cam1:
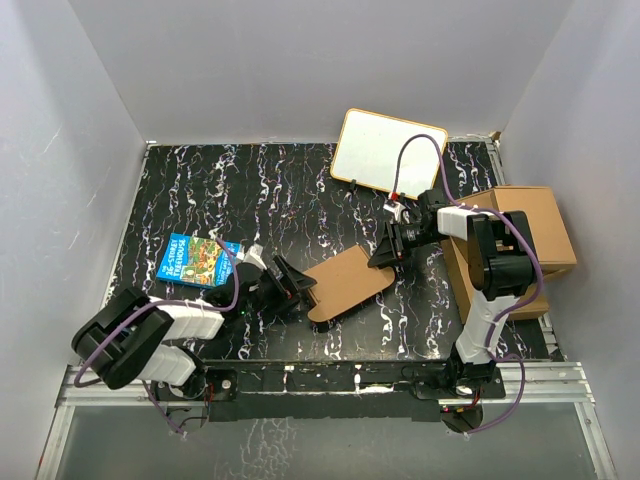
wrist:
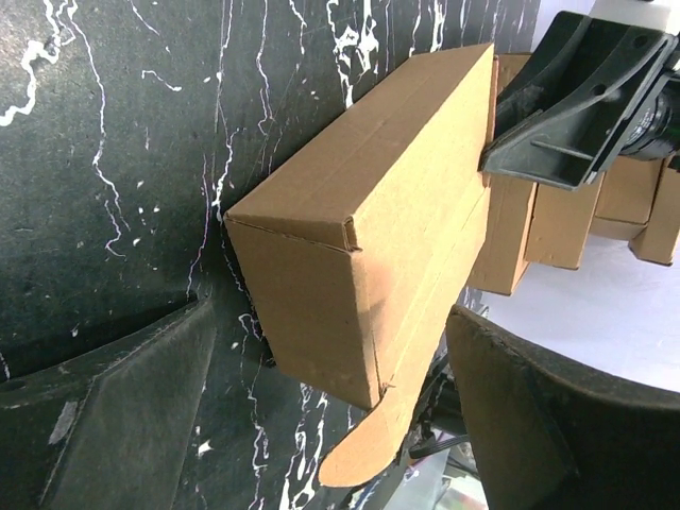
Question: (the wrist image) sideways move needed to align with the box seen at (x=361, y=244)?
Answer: right 1.1cm

